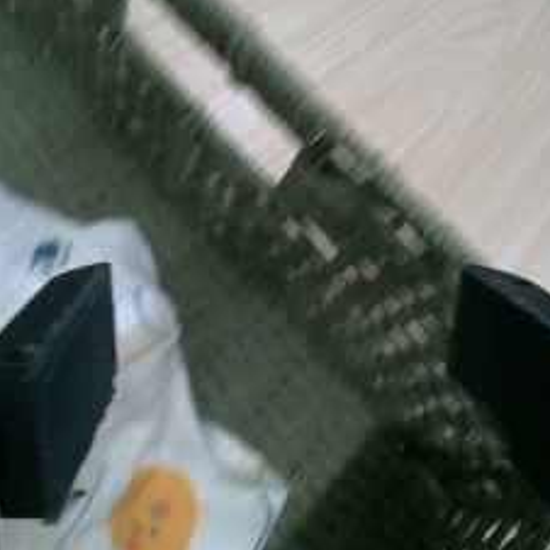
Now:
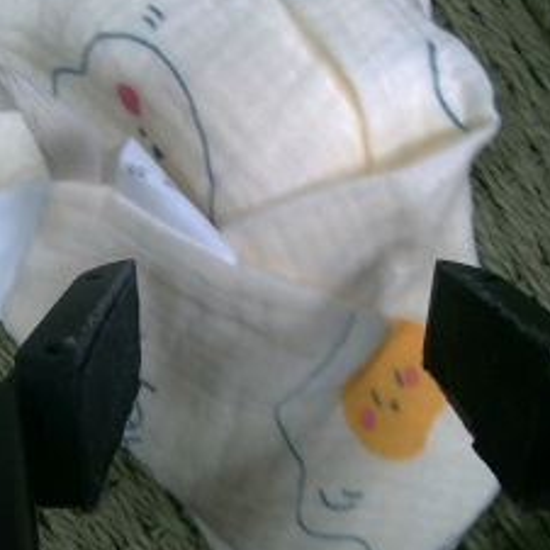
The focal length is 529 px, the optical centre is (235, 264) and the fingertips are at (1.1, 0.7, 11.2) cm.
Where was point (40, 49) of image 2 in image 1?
out of view
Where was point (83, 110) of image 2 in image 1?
out of view
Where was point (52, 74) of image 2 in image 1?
out of view
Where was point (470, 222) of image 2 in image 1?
[189, 393]
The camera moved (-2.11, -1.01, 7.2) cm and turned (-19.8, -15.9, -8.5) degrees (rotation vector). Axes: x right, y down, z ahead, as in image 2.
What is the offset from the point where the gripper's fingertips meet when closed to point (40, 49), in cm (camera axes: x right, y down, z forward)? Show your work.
Match in image 1: out of view, so can't triangulate
Depth ≈ 14.3 cm
Right of the camera = (x - centre x) × depth / focal length = (40 - 235) × 14.3 / 529 = -5.3 cm
Down from the camera = (y - centre y) × depth / focal length = (49 - 264) × 14.3 / 529 = -5.8 cm
Offset = (right, down, depth) - fingertips = (-5.3, -5.8, 14.3) - (1.1, 0.7, 11.2) = (-6.4, -6.5, 3.1) cm
Between the fingers? no
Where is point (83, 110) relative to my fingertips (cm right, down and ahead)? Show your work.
Match in image 1: out of view, so can't triangulate
Depth ≈ 14.3 cm
Right of the camera = (x - centre x) × depth / focal length = (83 - 235) × 14.3 / 529 = -4.1 cm
Down from the camera = (y - centre y) × depth / focal length = (110 - 264) × 14.3 / 529 = -4.2 cm
Offset = (right, down, depth) - fingertips = (-4.1, -4.2, 14.3) - (1.1, 0.7, 11.2) = (-5.2, -4.9, 3.1) cm
Between the fingers? no
